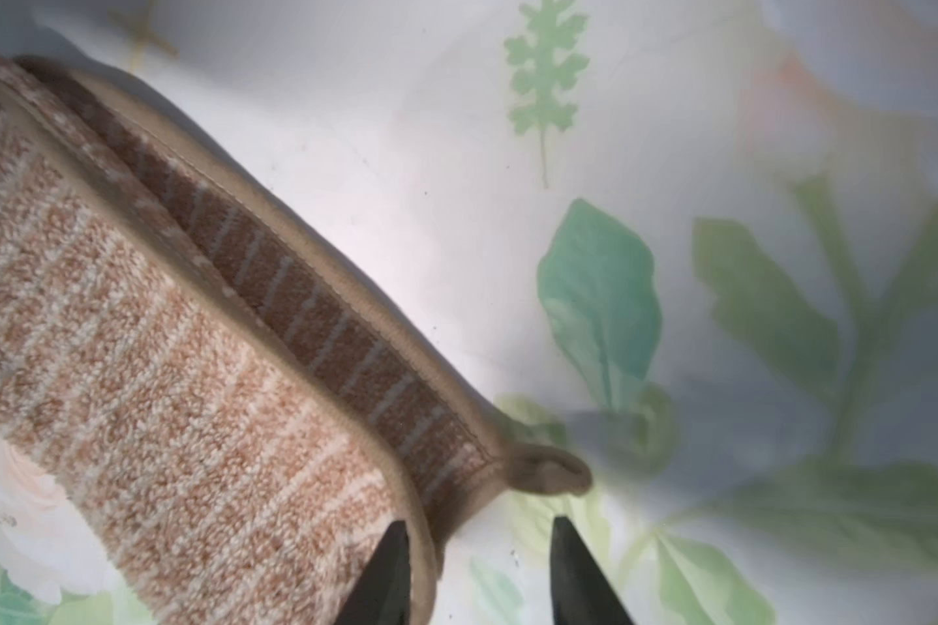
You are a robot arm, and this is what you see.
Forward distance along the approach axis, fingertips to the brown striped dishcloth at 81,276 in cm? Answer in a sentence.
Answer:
I'd say 7.3 cm.
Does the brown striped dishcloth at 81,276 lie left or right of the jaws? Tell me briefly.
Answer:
From what I can see, left.
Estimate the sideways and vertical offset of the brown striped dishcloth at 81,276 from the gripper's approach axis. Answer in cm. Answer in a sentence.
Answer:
Move the gripper 13.4 cm left and 2.3 cm up.
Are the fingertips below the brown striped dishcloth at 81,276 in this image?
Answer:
Yes.
